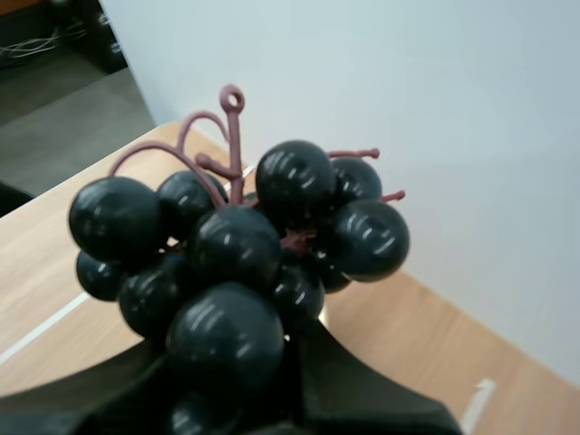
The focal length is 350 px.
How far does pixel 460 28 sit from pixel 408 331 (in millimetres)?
333

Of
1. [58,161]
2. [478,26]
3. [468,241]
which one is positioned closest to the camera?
[478,26]

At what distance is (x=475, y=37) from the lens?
245mm

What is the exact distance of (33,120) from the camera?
1.999 meters

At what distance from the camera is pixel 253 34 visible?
15.85 inches

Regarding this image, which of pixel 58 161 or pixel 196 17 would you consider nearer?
pixel 196 17

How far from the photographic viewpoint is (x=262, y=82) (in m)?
0.449

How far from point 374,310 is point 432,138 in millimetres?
233

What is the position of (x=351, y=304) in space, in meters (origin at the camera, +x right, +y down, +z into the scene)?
(0.077, 0.108, 0.459)

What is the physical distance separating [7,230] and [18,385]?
25.3cm

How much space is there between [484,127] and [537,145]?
0.040 m

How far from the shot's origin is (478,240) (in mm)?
359

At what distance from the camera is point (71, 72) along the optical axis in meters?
2.305

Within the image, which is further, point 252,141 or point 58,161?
point 58,161

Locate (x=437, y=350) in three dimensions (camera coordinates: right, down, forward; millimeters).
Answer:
(175, 156, 420)

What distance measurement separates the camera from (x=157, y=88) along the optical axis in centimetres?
68.9

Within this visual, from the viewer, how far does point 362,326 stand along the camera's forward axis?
1.442 feet

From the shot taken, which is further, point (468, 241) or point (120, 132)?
point (120, 132)

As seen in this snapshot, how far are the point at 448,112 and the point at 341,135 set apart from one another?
0.442 feet

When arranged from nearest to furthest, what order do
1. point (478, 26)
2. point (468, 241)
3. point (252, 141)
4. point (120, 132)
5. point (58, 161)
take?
point (478, 26) < point (468, 241) < point (252, 141) < point (58, 161) < point (120, 132)

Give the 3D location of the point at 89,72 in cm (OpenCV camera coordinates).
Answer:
(-135.0, -99.3, 231.2)

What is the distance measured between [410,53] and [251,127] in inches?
11.68

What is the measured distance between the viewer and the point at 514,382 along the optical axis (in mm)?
396
